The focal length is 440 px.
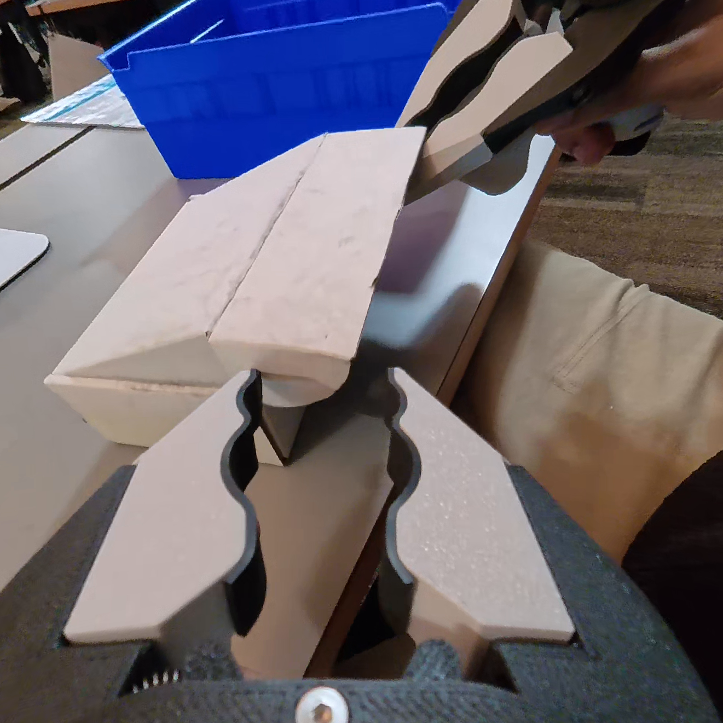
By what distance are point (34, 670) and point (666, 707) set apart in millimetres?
81

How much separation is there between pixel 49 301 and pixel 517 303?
0.359 metres

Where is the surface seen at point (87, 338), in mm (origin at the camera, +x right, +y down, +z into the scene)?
(-125, -9, 195)

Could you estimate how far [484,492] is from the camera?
0.086 m

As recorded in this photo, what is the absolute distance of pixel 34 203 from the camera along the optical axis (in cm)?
47.6

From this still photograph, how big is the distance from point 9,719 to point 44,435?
9.47 inches

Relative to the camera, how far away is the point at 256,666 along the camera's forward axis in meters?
0.145

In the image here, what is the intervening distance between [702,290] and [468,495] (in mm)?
1446

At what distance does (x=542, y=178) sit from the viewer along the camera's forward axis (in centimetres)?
34.8

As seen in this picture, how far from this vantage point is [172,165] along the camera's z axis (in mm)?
440

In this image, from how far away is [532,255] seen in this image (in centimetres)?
37.0

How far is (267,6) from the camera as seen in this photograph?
0.502 m

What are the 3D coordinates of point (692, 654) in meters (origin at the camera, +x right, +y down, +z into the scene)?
(0.115, 0.103, 0.149)

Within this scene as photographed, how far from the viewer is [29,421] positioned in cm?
25.0

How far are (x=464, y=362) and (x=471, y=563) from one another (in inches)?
7.45

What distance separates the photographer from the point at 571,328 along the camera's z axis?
31.7 centimetres

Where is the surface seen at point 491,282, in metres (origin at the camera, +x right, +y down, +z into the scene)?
(0.075, -0.043, 0.272)
